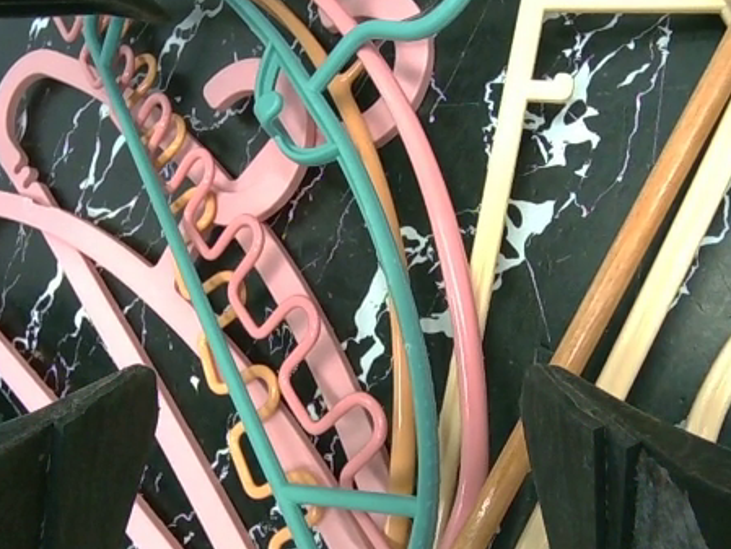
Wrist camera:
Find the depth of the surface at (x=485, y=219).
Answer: about 22.6cm
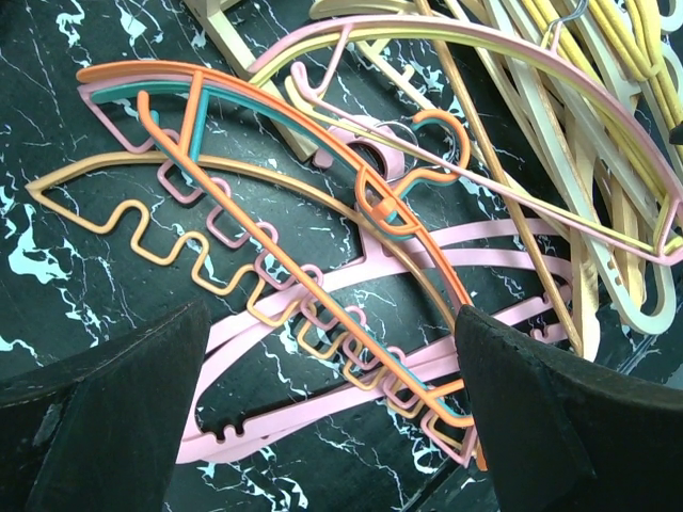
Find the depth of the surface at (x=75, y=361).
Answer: about 9.2cm
